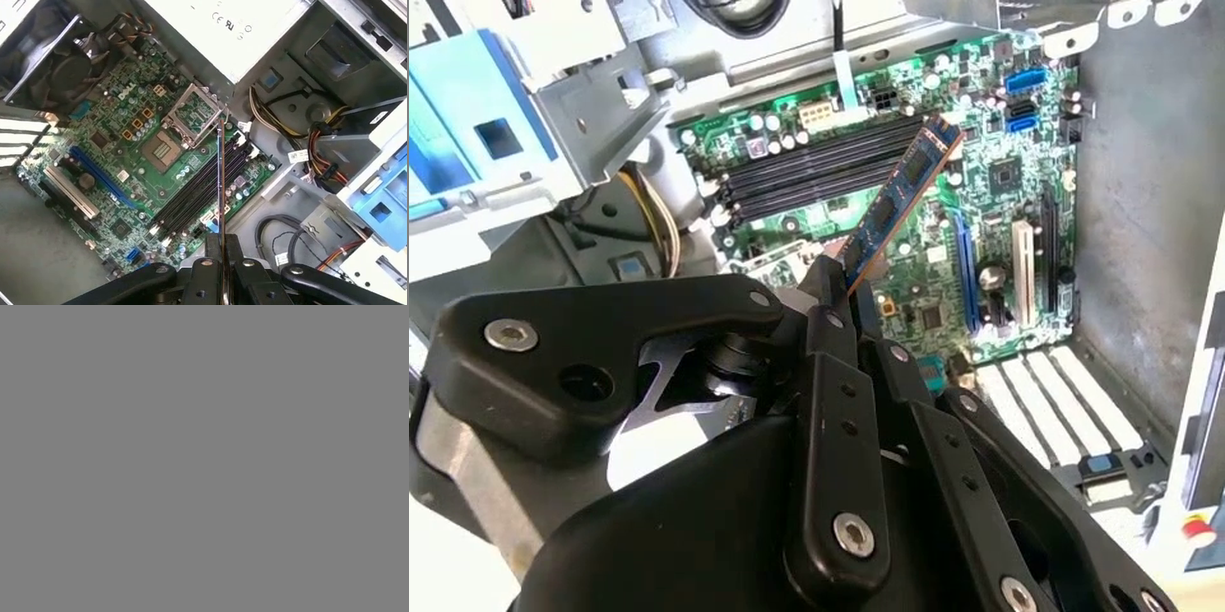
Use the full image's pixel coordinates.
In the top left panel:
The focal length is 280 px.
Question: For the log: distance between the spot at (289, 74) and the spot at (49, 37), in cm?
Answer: Approximately 26.0cm.

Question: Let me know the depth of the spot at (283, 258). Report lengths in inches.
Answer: Estimated at 13.7in.

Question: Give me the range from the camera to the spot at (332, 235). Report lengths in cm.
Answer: I'd estimate 29.7cm.

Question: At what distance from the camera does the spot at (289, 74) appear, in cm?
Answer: Estimated at 34.6cm.

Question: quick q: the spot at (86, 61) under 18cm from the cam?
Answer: nope

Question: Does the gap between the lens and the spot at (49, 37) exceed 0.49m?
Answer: nope

